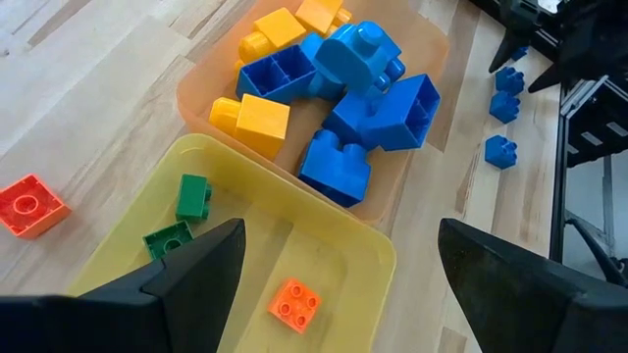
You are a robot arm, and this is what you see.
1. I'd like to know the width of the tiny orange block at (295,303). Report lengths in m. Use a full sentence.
A grasp on the tiny orange block at (295,303) requires a jaw opening of about 0.03m.
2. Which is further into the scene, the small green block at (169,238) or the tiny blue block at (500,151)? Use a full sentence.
Between the small green block at (169,238) and the tiny blue block at (500,151), the object deeper in the scene is the tiny blue block.
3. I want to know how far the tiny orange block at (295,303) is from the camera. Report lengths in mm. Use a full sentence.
The estimated depth of the tiny orange block at (295,303) from the camera is 257mm.
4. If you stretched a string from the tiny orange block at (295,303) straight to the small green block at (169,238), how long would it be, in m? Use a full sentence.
A string stretched from the tiny orange block at (295,303) to the small green block at (169,238) would measure 0.11m.
